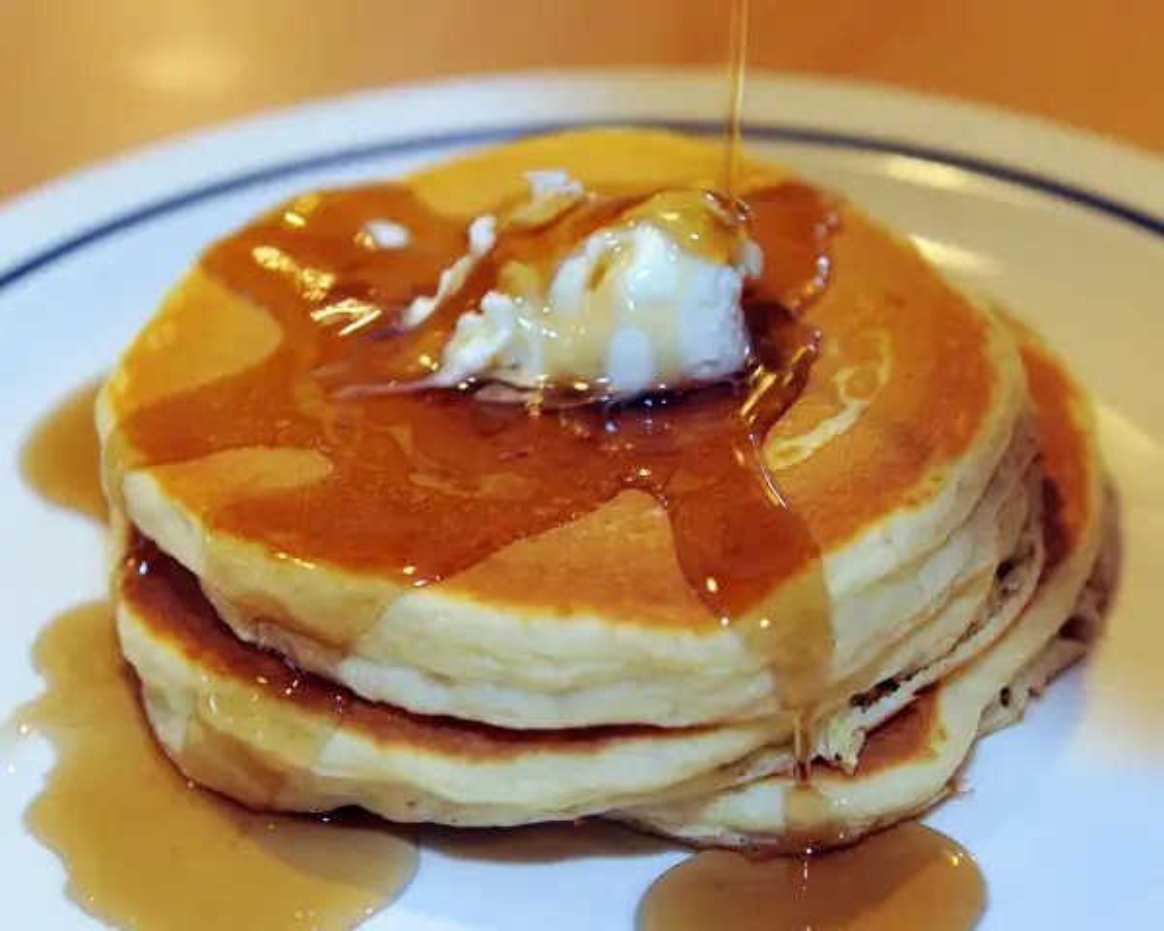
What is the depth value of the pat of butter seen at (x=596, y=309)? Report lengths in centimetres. 29.6
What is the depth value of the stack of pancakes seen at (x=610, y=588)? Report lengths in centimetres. 27.1
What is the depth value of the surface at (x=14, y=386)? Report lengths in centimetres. 36.4
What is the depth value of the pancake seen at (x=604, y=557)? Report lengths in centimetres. 27.5
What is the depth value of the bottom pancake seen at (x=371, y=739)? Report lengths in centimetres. 27.7
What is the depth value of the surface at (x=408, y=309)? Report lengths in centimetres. 32.0
